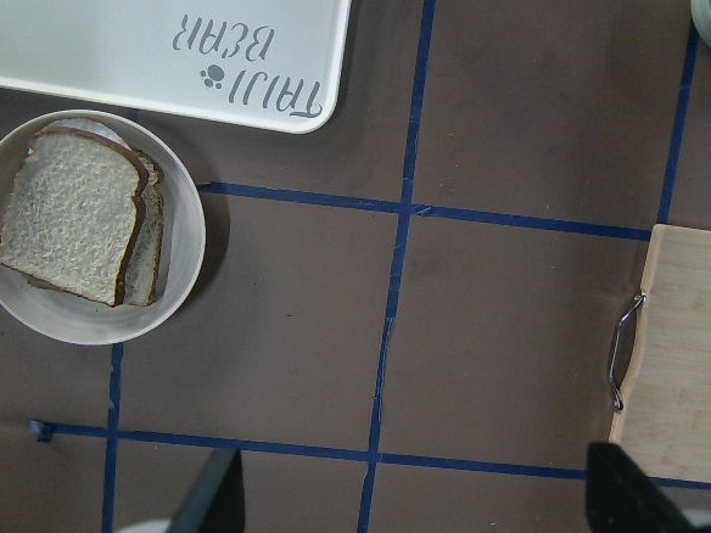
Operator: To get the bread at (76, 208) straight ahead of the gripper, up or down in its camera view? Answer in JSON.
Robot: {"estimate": "up"}
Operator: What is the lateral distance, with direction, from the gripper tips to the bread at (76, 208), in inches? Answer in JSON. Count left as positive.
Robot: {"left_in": 9.8}
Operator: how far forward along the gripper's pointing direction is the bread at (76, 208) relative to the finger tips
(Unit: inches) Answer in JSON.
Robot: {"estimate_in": 11.9}
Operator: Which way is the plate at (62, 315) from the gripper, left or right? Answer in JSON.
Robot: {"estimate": "left"}
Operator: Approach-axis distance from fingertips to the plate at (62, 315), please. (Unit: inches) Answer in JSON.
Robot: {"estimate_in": 13.5}
